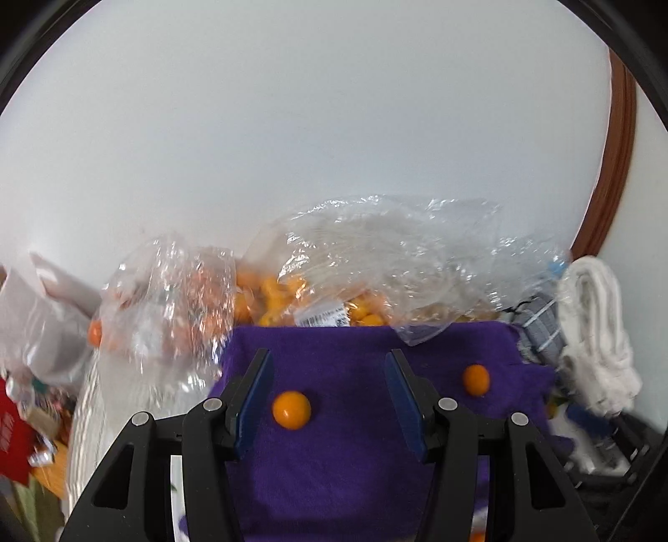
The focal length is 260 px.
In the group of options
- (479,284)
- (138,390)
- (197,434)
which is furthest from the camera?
(479,284)

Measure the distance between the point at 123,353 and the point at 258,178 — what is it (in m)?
0.26

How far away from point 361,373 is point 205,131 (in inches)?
12.29

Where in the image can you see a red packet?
[13, 434]

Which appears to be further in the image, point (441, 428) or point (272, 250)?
point (272, 250)

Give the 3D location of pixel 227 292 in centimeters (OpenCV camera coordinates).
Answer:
(-10.9, 0.3, 25.8)

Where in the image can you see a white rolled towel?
[592,333]

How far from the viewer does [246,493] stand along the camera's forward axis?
15.0 cm

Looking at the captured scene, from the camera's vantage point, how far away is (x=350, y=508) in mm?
156

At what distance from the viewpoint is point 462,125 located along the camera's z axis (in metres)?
0.24

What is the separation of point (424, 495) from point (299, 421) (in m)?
0.14

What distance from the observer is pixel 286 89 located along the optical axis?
0.664ft

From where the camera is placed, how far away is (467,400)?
0.23 metres

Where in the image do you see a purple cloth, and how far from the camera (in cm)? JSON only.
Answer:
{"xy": [342, 466], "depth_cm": 18.6}

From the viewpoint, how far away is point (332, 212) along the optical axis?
28.3 cm

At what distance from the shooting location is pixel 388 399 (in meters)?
0.24

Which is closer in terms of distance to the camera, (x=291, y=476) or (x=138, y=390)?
(x=291, y=476)

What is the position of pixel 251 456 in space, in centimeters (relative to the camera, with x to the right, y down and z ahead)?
(-6.9, 14.6, 18.2)

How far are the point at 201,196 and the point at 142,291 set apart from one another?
129mm

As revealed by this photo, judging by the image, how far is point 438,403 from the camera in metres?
0.07
